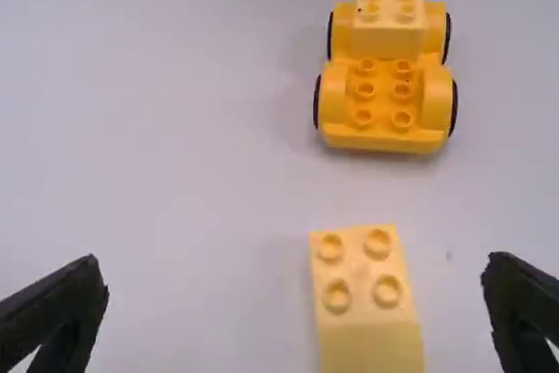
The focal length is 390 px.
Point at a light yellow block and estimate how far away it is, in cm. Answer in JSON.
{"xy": [369, 333], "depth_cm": 12.3}
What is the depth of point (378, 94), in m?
0.180
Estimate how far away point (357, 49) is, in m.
0.191
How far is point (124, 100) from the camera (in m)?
0.228
